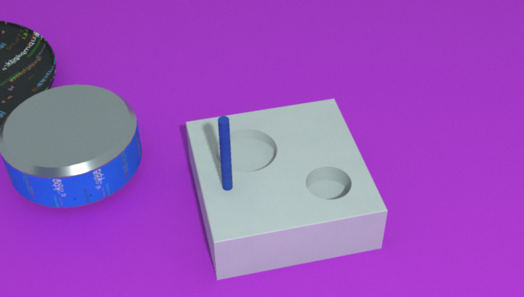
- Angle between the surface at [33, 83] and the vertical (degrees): 89°
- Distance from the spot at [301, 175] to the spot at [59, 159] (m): 0.142 metres
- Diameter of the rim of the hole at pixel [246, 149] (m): 0.037 metres
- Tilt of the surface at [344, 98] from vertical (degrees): 90°
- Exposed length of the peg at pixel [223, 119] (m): 0.051 metres
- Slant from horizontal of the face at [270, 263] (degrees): 90°
